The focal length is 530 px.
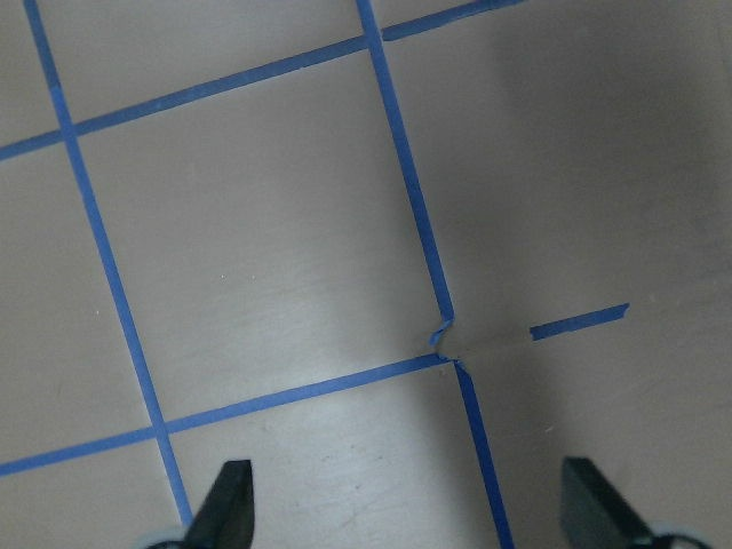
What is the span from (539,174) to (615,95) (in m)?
0.078

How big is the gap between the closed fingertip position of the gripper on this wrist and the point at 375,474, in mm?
271

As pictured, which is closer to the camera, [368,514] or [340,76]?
[340,76]

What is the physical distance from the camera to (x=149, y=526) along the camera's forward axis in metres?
0.426

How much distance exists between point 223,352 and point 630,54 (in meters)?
0.374

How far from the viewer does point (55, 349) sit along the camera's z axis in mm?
418

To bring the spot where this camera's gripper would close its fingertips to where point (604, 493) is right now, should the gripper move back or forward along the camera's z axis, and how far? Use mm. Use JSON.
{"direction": "back", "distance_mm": 36}

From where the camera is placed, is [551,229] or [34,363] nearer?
[551,229]

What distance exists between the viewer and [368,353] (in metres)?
0.406

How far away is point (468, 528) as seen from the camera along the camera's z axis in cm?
41.2

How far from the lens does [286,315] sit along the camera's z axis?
1.333 ft

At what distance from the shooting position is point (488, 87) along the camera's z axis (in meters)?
0.386

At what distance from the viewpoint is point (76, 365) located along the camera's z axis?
1.373ft

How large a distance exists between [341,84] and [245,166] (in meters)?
0.094

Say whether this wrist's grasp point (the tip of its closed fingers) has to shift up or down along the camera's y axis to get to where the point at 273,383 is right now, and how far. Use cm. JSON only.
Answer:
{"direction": "down", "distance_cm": 2.7}

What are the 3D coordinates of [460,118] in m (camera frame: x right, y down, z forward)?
(0.066, -0.114, 0.389)

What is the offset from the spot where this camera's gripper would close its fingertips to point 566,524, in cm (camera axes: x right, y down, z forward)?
(4.1, 0.9, -1.8)

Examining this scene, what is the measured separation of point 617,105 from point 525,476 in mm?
285

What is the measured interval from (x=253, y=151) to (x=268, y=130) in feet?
0.062

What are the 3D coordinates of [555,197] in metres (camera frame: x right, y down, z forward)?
(0.136, -0.057, 0.390)

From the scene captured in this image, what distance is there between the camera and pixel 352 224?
1.307ft

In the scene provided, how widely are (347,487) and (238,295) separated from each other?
173mm

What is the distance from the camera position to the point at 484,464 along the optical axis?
0.408m

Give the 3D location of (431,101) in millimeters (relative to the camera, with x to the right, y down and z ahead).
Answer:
(45, -127, 388)

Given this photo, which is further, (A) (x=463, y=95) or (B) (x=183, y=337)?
(B) (x=183, y=337)
